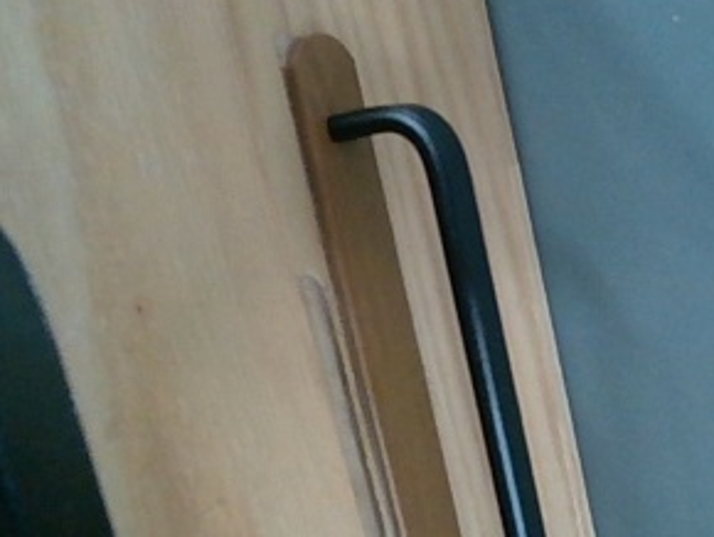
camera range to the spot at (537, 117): 14.3 inches
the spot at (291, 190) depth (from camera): 9.3 inches
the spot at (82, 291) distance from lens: 7.0 inches
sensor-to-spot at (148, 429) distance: 7.3 inches
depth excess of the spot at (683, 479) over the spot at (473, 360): 4.8 inches
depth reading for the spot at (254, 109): 9.0 inches
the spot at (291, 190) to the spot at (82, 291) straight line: 2.8 inches
